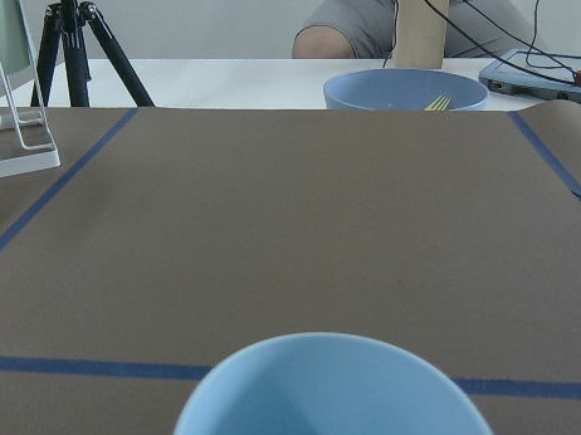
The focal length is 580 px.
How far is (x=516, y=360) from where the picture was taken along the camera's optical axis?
0.284 m

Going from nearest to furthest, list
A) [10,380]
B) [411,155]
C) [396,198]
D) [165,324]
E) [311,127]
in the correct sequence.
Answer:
1. [10,380]
2. [165,324]
3. [396,198]
4. [411,155]
5. [311,127]

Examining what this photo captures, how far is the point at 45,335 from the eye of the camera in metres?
0.302

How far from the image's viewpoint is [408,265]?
35.7 centimetres

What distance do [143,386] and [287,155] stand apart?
28.7 centimetres

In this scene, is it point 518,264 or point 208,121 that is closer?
point 518,264

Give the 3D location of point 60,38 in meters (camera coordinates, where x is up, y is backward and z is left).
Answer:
(0.238, -0.769, 0.305)

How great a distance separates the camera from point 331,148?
1.724 feet

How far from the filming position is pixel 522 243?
37.9cm

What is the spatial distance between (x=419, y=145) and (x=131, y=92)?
492 millimetres

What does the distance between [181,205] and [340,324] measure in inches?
6.92

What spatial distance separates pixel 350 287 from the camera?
0.338m

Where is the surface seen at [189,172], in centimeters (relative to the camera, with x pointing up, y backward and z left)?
(3.7, -48.5, 8.4)

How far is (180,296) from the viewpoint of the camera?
0.332 metres

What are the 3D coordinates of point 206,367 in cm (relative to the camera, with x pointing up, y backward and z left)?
(-7.2, -28.0, 4.0)

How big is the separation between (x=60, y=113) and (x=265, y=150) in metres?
0.254

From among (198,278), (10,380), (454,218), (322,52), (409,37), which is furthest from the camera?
(322,52)

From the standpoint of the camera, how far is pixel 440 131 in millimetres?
560

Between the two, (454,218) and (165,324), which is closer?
(165,324)

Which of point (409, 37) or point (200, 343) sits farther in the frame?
point (409, 37)

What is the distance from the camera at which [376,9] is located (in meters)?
1.386

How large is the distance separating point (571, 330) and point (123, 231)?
0.279 meters

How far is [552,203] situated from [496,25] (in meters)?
1.064
